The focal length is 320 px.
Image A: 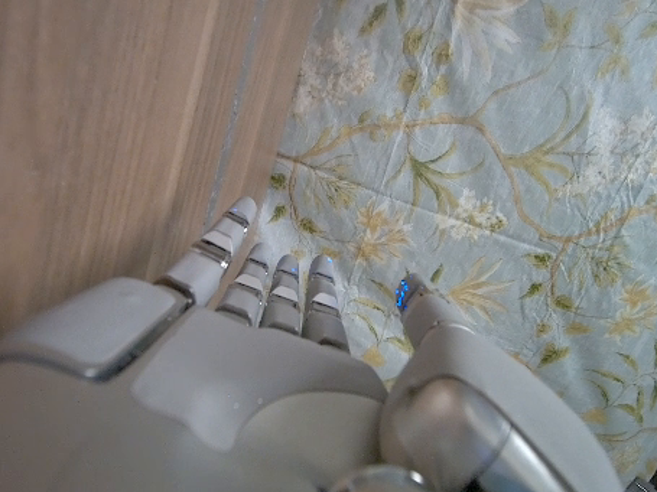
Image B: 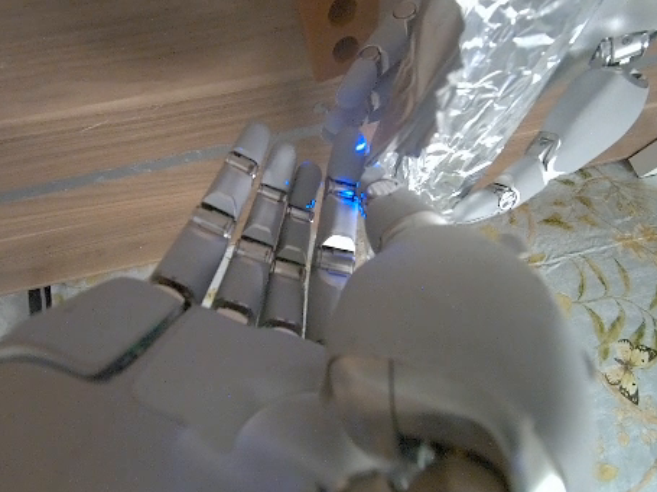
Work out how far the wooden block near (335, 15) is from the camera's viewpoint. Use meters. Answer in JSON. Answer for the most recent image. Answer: {"value_m": 0.230}
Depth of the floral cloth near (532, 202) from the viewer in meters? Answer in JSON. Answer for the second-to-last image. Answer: {"value_m": 0.509}
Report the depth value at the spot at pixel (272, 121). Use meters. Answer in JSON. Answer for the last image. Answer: {"value_m": 0.346}
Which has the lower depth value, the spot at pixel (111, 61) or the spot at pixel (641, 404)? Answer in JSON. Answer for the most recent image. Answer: {"value": "spot at pixel (111, 61)"}
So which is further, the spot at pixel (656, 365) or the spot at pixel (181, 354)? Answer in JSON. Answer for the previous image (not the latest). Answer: {"value": "spot at pixel (656, 365)"}
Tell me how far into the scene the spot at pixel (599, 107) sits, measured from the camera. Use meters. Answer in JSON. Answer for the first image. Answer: {"value_m": 0.472}
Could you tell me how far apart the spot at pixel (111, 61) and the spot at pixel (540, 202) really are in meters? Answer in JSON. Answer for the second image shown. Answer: {"value_m": 0.679}
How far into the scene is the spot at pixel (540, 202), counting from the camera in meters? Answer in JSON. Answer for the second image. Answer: {"value_m": 0.625}
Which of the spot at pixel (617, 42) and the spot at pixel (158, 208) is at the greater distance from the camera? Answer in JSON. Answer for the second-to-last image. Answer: {"value": "spot at pixel (617, 42)"}
